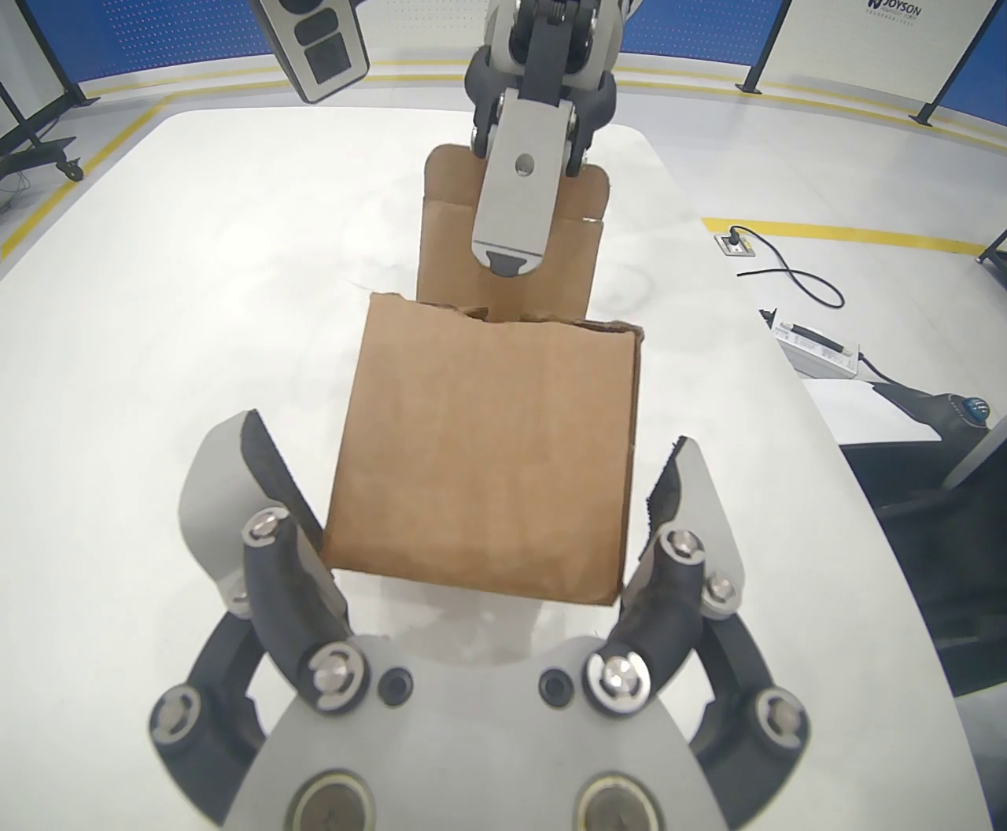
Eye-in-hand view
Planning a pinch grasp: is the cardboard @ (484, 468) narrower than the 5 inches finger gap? Yes
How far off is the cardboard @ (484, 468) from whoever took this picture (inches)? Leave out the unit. 4.0
